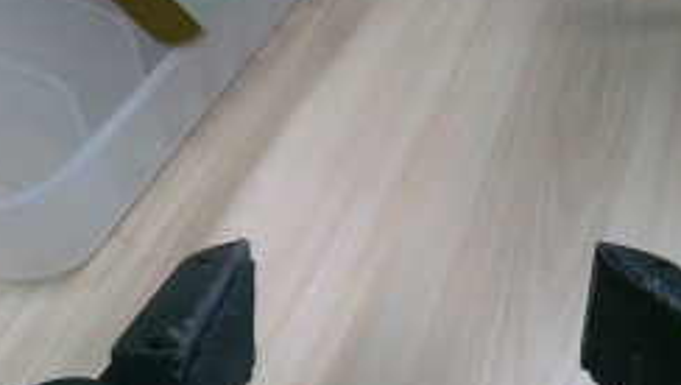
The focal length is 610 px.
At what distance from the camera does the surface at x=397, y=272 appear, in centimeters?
~20.6 cm.
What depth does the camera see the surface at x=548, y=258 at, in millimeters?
~216 mm.
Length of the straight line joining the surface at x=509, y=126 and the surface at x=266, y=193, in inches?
~4.3 in.
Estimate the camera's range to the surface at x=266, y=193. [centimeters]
~22.0 cm.
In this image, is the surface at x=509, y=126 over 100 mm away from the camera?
Yep.
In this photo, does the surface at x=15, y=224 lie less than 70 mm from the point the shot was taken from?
Nope.
